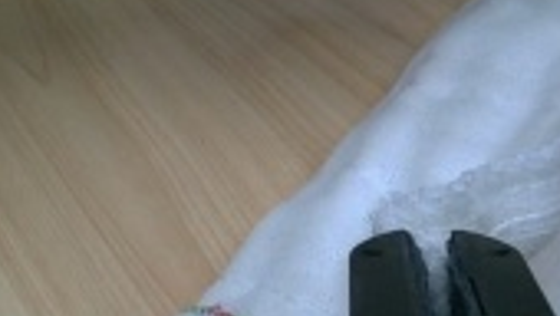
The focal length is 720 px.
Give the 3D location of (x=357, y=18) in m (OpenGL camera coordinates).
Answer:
(0.031, 0.054, -0.288)

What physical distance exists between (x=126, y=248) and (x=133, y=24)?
10.3cm

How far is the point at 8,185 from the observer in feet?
0.752

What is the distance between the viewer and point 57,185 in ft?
0.752

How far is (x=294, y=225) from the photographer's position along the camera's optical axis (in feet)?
0.682

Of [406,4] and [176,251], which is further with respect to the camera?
[406,4]

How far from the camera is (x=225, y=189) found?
0.749 ft

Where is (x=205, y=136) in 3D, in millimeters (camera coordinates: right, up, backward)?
(-24, 6, -244)

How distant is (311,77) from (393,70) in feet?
0.101

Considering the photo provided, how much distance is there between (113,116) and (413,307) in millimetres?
183

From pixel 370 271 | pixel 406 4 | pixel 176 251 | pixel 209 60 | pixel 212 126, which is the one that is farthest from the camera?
pixel 406 4

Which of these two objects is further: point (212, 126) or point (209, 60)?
point (209, 60)

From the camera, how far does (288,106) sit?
0.830 ft

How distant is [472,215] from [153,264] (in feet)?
0.315

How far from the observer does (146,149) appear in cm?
23.9

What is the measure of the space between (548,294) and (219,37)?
0.502 feet

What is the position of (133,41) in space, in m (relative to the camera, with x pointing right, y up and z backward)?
(-0.052, 0.042, -0.276)

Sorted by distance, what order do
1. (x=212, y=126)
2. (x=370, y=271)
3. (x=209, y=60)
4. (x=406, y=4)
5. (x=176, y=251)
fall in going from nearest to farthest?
1. (x=370, y=271)
2. (x=176, y=251)
3. (x=212, y=126)
4. (x=209, y=60)
5. (x=406, y=4)

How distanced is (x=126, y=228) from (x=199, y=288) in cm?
3.1

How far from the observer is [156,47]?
0.897 ft

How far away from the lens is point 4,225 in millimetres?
219

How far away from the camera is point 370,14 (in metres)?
0.289
